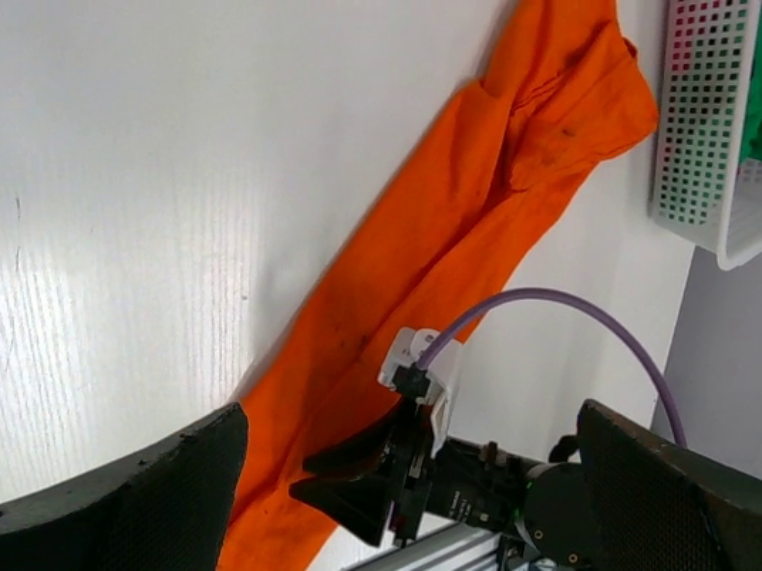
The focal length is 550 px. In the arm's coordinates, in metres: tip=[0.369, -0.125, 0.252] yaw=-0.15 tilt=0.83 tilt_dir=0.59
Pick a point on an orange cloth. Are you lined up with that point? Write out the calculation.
Orange cloth: at (560, 102)
Spot straight below the gripper: (157, 260)
Offset right in the image ≈ 0.336 m
Offset up in the image ≈ 0.093 m
Image right, in the arm's axes = (cos(yaw), sin(yaw)) = (cos(-0.15), sin(-0.15)) = (0.989, -0.149)
Image up, in the arm's axes = (-sin(yaw), cos(yaw)) = (0.149, 0.989)
Move = offset right · image right + offset up · image up = 0.336 · (0.989, -0.149) + 0.093 · (0.149, 0.989) = (0.346, 0.042) m
New position = tip + move = (0.369, -0.125) + (0.346, 0.042) = (0.715, -0.083) m
Length of the move = √(0.346² + 0.042²) = 0.349 m
Lined up (within 0.02 m)? 0.349 ≥ 0.02, so no
